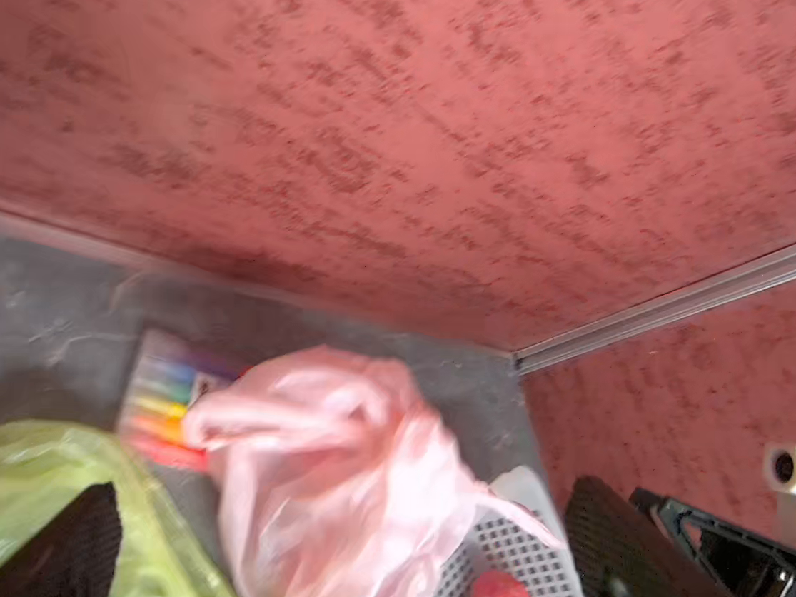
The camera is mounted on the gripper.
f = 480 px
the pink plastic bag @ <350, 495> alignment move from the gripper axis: 0.6 centimeters right / 23.1 centimeters down.
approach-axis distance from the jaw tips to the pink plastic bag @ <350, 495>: 17.0 centimeters.
